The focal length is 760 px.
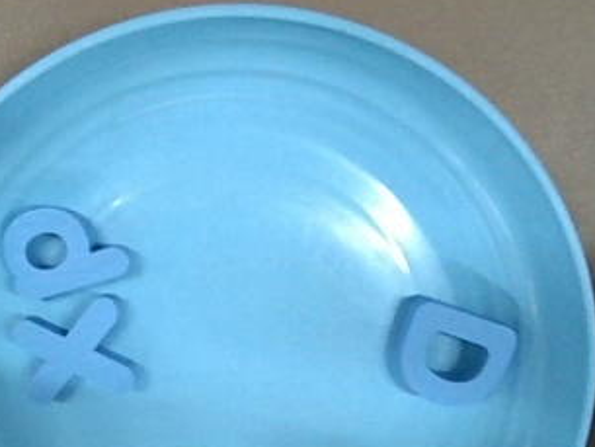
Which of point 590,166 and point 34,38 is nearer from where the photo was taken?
point 34,38

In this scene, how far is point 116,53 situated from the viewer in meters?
0.195

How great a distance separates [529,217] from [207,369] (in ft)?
0.331

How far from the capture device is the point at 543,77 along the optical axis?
234 mm

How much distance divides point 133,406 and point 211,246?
0.176 feet

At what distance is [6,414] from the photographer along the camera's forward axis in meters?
0.213

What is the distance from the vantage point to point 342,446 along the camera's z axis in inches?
9.10

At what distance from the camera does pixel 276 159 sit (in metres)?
0.220

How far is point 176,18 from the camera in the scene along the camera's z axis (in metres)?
0.192

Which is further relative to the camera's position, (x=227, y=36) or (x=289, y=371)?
(x=289, y=371)

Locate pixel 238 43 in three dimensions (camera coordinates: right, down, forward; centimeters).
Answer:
(-1.6, -4.7, 20.4)

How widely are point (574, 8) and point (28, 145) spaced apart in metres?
0.161

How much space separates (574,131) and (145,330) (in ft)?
0.461

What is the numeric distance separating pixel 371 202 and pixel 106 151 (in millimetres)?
78

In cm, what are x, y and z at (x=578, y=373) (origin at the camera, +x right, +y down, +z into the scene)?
(7.8, 4.3, 21.9)

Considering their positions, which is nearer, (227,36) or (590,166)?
(227,36)

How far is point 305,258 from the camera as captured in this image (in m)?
0.225

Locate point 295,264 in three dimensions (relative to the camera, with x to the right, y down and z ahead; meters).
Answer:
(-0.001, 0.012, 0.225)

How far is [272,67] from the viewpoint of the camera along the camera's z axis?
210 millimetres

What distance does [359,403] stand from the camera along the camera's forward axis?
0.757ft

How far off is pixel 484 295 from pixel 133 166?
0.356 ft
